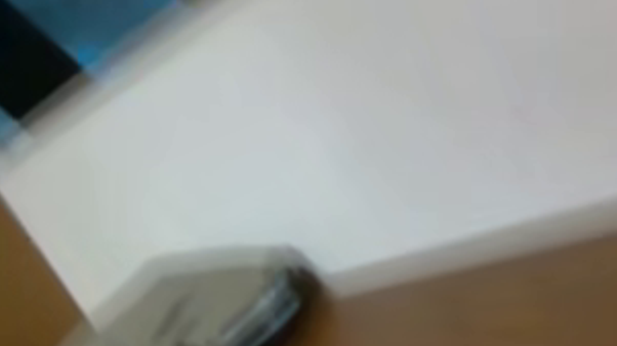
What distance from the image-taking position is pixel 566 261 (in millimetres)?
605

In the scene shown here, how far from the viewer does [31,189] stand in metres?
1.028

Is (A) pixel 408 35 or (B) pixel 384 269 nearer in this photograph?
(A) pixel 408 35

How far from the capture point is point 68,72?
2.898ft

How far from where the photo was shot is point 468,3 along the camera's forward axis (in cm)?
58.9

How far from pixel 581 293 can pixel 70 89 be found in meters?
0.680

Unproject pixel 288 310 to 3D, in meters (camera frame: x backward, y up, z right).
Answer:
(-0.723, -0.151, -0.023)

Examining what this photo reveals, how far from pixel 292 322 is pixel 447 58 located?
323 millimetres

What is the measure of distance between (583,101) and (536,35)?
6.9 cm

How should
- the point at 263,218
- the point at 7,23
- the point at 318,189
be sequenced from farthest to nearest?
the point at 7,23
the point at 263,218
the point at 318,189

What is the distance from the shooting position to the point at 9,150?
101.0 cm

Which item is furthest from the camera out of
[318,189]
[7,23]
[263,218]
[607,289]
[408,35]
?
[7,23]

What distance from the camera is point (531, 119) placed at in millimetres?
607

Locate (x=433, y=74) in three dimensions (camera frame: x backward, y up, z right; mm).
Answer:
(-632, 91, 115)

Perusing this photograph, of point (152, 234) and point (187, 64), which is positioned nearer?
point (187, 64)

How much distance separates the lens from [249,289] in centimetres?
75.6

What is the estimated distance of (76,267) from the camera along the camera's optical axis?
106.4 centimetres

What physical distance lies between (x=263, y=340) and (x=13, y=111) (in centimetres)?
55.2

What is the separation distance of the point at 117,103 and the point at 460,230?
458 mm

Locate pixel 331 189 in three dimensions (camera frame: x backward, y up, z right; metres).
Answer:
(-0.746, -0.019, 0.024)

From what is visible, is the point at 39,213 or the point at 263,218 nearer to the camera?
the point at 263,218

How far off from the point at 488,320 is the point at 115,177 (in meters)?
0.558

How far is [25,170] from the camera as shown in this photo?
1.015 metres
